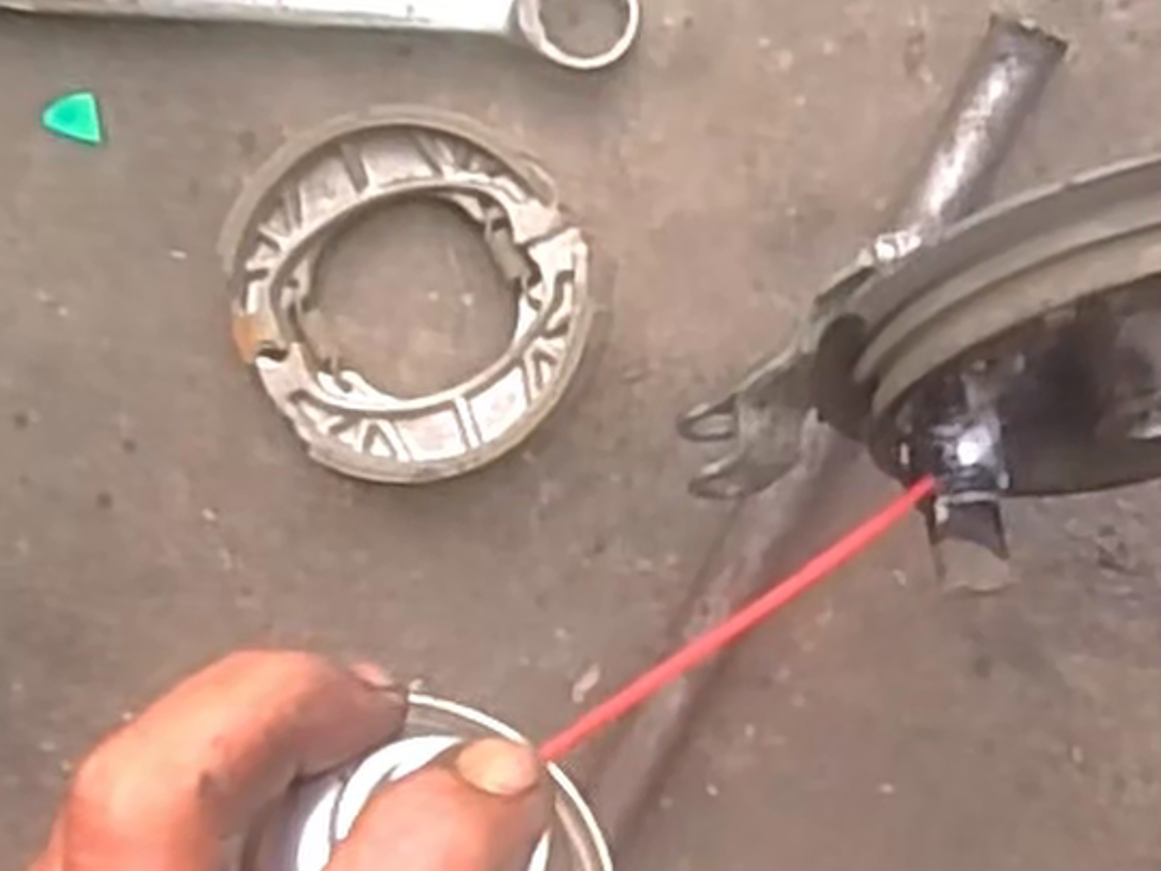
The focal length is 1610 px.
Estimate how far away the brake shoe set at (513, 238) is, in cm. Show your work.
Edges: (408, 111), (408, 486)
Actual span: about 10.5 cm
Apparent span = 486 - 111 = 375 px
Distance from the camera = focal length * actual span / apparent span = 1610 * 10.5 / 375 = 45.1 cm
